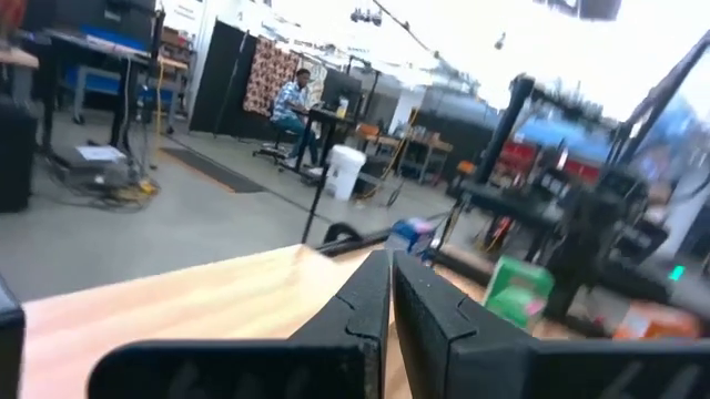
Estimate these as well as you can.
(1) Give me a length estimate for the white bin at 348,160.
Solution: Approx. 0.61 m.
(2) The white bin at 348,160 less wide than 0.2 m?
Solution: No.
